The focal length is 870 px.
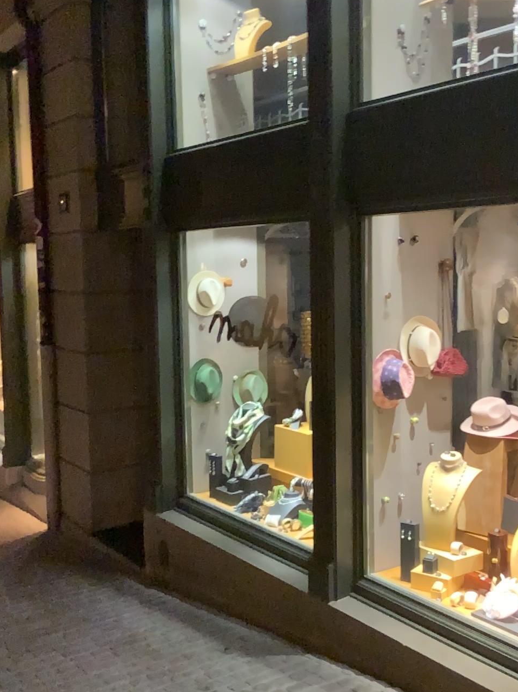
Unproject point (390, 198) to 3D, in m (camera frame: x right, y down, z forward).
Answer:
(0.60, -0.66, 3.89)

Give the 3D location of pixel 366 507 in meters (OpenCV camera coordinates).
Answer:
(0.55, 0.83, 4.41)

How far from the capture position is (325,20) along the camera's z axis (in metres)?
4.05

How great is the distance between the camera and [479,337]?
15.2ft

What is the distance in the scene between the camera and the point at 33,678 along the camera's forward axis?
13.9ft

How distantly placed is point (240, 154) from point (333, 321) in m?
1.25

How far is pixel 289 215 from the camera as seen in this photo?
4.75 metres

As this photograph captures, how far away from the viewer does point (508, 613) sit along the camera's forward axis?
370cm

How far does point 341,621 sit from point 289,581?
0.53 meters

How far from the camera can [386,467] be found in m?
4.46

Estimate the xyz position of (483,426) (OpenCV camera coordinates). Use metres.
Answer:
(1.16, 0.42, 4.43)

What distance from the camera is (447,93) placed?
11.7 feet

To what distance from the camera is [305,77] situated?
4.16 m

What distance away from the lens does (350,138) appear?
406 cm
